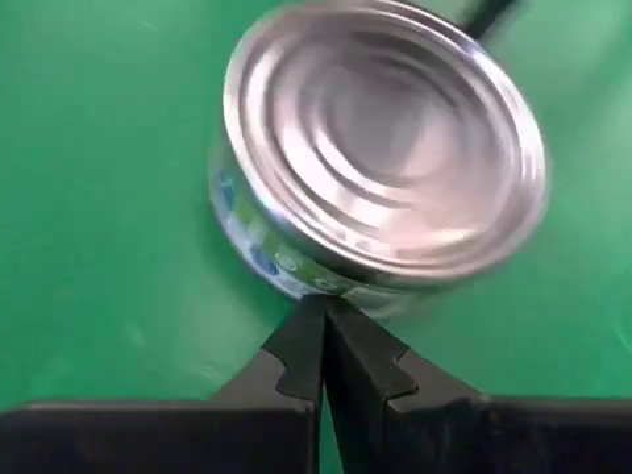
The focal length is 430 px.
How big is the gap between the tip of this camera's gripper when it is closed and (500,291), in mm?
61

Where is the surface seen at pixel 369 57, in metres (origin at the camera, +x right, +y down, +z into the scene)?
(0.013, -0.045, 0.108)

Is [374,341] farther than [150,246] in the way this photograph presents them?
No

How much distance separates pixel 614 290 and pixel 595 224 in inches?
0.95

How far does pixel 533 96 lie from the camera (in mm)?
174

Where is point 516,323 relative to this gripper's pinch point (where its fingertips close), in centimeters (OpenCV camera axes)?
(5.8, 0.6, 2.3)

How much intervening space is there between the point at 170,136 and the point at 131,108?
0.015 metres

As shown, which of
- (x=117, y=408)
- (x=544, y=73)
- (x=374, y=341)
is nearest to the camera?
(x=117, y=408)

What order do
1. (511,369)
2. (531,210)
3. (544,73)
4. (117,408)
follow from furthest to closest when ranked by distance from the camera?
(544,73), (511,369), (531,210), (117,408)

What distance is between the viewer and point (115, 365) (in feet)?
0.322

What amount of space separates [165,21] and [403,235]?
0.111m

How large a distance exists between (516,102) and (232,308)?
89mm

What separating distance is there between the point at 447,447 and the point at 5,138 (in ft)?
0.423

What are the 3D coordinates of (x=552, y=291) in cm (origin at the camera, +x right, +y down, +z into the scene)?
(7.6, 1.8, 14.1)

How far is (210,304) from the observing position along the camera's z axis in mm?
110

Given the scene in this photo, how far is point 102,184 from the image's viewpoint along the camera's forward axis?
4.47 inches

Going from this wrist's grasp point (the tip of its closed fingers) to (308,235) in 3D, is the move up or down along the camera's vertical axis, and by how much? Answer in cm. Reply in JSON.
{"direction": "up", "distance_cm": 2.0}

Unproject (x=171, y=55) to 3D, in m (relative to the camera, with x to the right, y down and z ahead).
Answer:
(-0.047, -0.059, 0.136)

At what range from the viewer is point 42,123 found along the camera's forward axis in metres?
0.115

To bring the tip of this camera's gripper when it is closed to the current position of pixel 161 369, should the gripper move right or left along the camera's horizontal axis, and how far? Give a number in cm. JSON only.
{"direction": "left", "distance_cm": 4.0}

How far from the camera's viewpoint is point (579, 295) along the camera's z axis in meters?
0.144

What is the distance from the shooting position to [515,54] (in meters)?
0.181

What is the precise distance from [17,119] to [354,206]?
9.8 cm

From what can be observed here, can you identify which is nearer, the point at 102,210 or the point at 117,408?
the point at 117,408

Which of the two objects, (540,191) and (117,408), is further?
(540,191)

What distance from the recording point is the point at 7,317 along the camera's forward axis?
9.5cm

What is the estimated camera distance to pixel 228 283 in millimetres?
112
